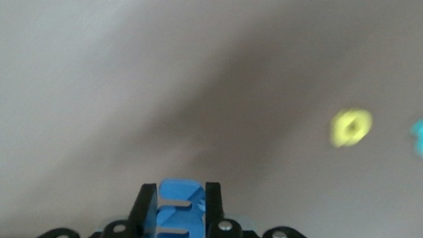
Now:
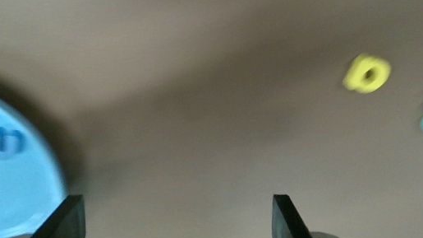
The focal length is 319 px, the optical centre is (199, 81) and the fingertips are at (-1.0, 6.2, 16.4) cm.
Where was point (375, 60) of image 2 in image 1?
[355, 112]
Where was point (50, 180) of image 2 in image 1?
out of view
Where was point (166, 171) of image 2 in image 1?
out of view
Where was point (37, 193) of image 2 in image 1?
out of view
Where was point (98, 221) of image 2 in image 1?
out of view
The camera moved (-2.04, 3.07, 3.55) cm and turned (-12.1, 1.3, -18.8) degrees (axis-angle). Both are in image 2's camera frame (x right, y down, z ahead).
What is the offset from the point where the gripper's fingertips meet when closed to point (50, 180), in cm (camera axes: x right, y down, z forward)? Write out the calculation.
Match in image 1: out of view, so can't triangulate
Estimated depth ~ 24.5 cm
Right of the camera ~ -11.6 cm
Down from the camera ~ 7.7 cm
From the fingertips = (right, down, depth) - fingertips = (-11.6, 7.7, 24.5) - (-1.0, 6.2, 16.4) = (-10.6, 1.5, 8.1) cm
Between the fingers? no
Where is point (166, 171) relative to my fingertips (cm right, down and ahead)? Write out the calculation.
Match in image 1: out of view, so can't triangulate
Estimated depth ~ 26.8 cm
Right of the camera = (x - centre x) * depth / focal length = (166 - 199) * 26.8 / 319 = -2.8 cm
Down from the camera = (y - centre y) * depth / focal length = (171 - 81) * 26.8 / 319 = 7.6 cm
From the fingertips = (right, down, depth) - fingertips = (-2.8, 7.6, 26.8) - (-1.0, 6.2, 16.4) = (-1.8, 1.4, 10.4) cm
Between the fingers? no
